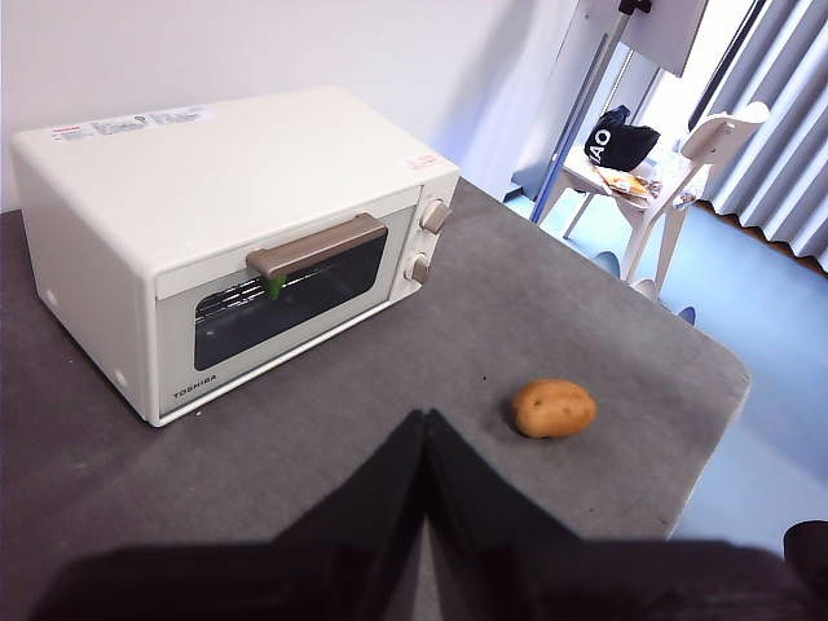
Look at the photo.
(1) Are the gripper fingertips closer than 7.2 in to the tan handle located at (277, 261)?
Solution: No.
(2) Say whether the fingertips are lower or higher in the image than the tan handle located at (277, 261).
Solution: Lower.
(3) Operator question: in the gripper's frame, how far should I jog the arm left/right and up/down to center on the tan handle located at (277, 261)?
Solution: 4.5 in left, then 2.1 in down.
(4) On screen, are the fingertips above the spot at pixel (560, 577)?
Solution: Yes.
